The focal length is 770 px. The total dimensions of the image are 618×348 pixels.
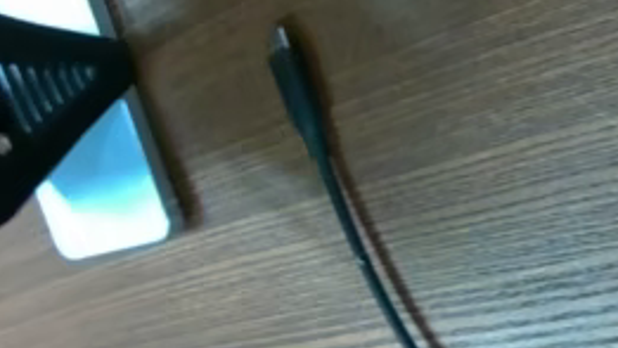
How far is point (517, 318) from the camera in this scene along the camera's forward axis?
0.213 meters

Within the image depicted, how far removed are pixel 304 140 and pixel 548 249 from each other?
0.080m

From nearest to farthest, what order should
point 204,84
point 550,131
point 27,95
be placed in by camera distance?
point 550,131 → point 27,95 → point 204,84

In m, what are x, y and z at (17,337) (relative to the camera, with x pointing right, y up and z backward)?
(-0.134, -0.077, -0.398)

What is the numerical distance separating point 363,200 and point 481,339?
0.055 m

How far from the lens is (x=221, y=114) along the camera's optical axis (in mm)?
262

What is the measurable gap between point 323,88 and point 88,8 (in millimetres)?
96

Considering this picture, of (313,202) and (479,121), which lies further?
(313,202)

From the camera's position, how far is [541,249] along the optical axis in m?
0.201

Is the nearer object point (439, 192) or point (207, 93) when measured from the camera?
point (439, 192)

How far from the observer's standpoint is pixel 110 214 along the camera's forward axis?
0.312 metres

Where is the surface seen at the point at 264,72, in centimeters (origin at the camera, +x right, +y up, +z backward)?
(-1.3, 3.2, -24.4)

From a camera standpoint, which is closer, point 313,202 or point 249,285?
point 313,202

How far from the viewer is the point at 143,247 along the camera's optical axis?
312 mm

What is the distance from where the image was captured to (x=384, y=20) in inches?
8.26

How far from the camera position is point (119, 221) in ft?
1.016

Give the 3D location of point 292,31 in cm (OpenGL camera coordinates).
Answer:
(-0.4, 4.2, -23.2)

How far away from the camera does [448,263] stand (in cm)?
22.2

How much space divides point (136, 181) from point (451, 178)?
0.129 meters

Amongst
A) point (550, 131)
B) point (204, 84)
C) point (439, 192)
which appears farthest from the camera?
point (204, 84)

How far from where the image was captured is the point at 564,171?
7.45 inches

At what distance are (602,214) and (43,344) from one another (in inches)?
11.20

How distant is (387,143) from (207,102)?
7.1cm
